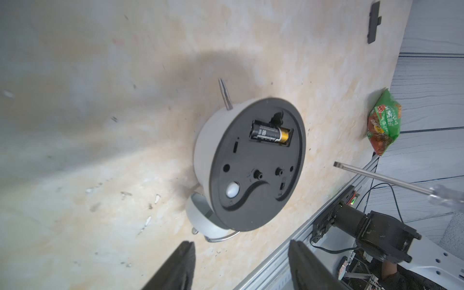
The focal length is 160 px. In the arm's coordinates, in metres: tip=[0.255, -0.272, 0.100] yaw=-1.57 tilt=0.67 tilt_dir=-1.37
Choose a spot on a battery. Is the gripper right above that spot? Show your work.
Battery: at (264, 132)
Where the gripper would land: (209, 213)
Offset right in the image ~ 0.051 m
Offset up in the image ~ 0.050 m
Image right, in the arm's axes = (cos(yaw), sin(yaw)) = (cos(-1.57), sin(-1.57)) = (0.001, -1.000)
Image up, in the arm's axes = (-sin(yaw), cos(yaw)) = (1.000, 0.001)
Move = offset right * image right + offset up * image up = 0.051 * (0.001, -1.000) + 0.050 * (1.000, 0.001) = (0.050, -0.051) m
Target = tip + move = (0.255, -0.272) + (0.050, -0.051) = (0.305, -0.323) m
Length of the move = sqrt(0.050**2 + (-0.051)**2) = 0.071 m
Lined up (within 0.02 m)? 0.071 >= 0.02, so no
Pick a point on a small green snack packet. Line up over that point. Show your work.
Small green snack packet: at (384, 120)
Where the gripper would land: (209, 213)
Offset right in the image ~ 0.434 m
Offset up in the image ~ 0.021 m
Image right, in the arm's axes = (cos(yaw), sin(yaw)) = (cos(-1.57), sin(-1.57)) = (0.001, -1.000)
Image up, in the arm's axes = (-sin(yaw), cos(yaw)) = (1.000, 0.001)
Move = offset right * image right + offset up * image up = 0.434 * (0.001, -1.000) + 0.021 * (1.000, 0.001) = (0.021, -0.434) m
Target = tip + move = (0.255, -0.272) + (0.021, -0.434) = (0.276, -0.706) m
Length of the move = sqrt(0.021**2 + (-0.434)**2) = 0.435 m
Lined up already (within 0.02 m)? 0.435 >= 0.02, so no
